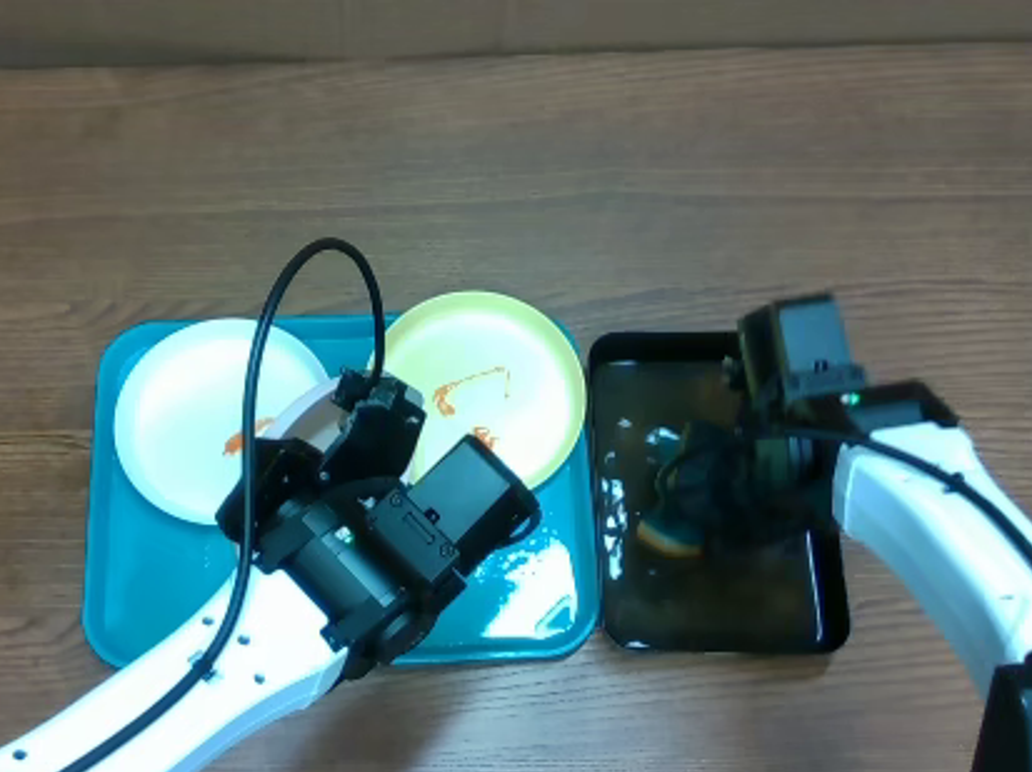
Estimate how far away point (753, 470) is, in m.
0.731
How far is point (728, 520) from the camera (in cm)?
78.2
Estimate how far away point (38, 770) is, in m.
0.433
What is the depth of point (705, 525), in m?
0.784
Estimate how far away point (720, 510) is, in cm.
78.2
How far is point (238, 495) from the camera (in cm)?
65.5
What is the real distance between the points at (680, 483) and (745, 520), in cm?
4.9
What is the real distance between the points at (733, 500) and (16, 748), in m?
0.501
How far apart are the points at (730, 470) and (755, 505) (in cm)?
3.1
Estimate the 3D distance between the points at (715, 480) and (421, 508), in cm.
28.8
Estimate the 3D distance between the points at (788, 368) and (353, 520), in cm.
31.2
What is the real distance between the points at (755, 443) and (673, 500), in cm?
6.8
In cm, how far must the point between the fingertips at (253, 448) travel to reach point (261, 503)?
10.6
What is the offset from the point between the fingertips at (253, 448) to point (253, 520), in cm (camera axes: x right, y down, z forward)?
1.1, 4.2, -9.6
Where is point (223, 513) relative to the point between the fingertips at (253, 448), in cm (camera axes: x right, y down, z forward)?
-0.6, 3.8, -9.9
